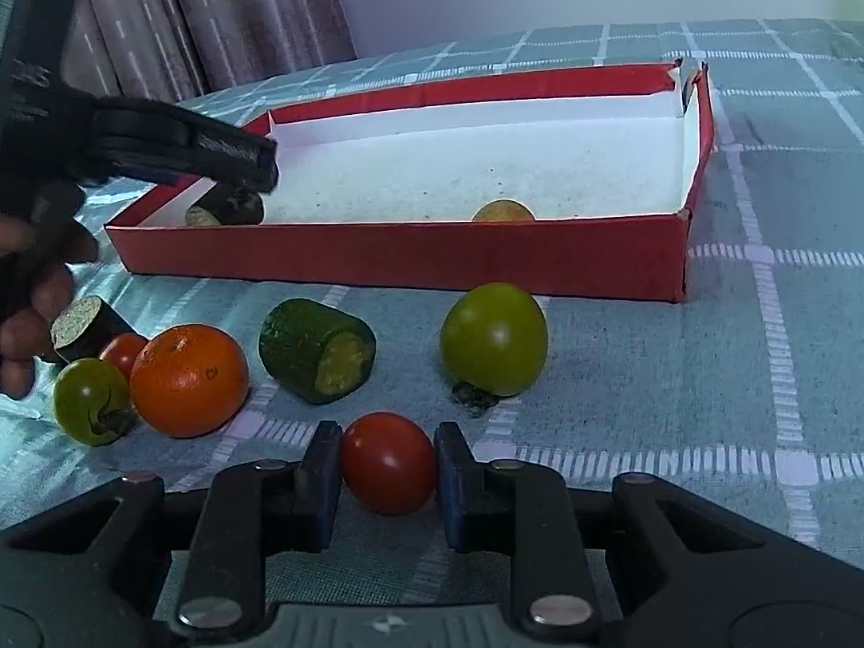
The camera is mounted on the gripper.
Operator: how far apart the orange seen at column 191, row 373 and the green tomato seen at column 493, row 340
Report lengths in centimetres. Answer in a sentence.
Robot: Between the orange seen at column 191, row 373 and the green tomato seen at column 493, row 340, the distance is 10.2 centimetres.
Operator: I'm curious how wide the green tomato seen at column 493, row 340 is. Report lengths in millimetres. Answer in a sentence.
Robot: The estimated width of the green tomato seen at column 493, row 340 is 33 millimetres.
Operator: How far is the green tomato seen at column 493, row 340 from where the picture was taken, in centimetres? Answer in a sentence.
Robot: The z-distance from the camera to the green tomato seen at column 493, row 340 is 17.3 centimetres.
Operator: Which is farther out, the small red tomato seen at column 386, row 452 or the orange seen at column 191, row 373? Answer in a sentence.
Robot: Of the small red tomato seen at column 386, row 452 and the orange seen at column 191, row 373, the one with the larger depth is the orange.
